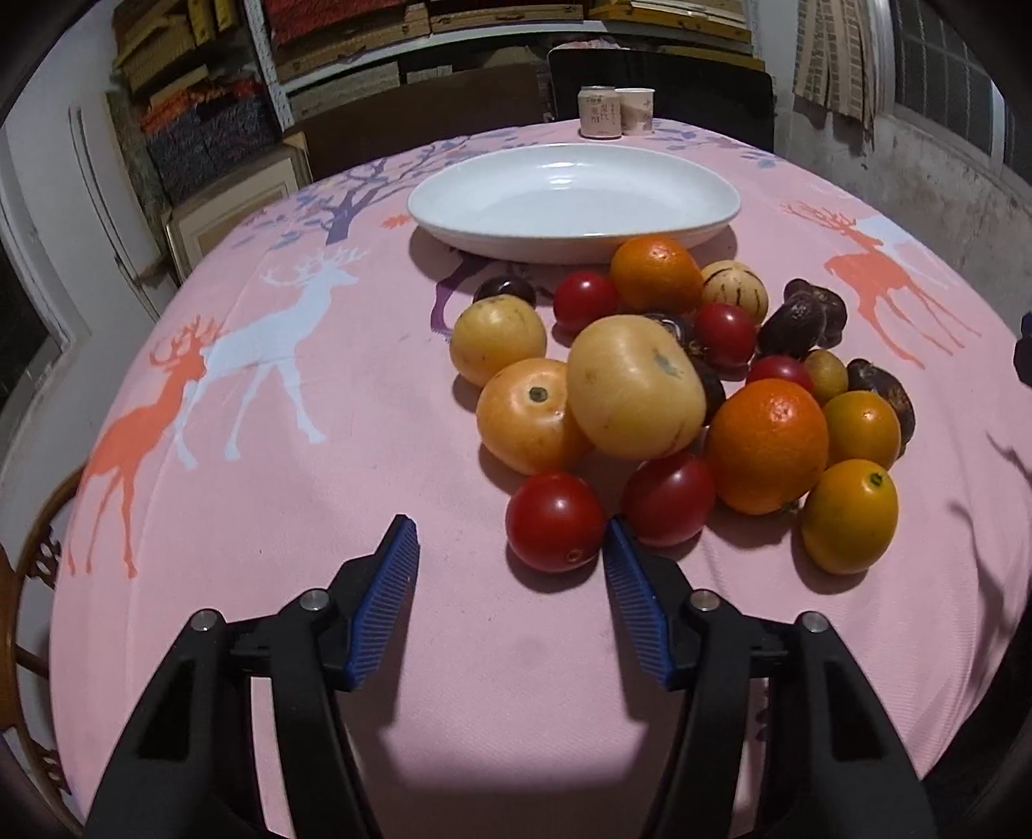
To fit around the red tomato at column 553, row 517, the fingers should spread 2.9 centimetres.
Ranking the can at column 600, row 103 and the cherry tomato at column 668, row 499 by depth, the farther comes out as the can.
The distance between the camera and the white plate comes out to 29.2 centimetres.
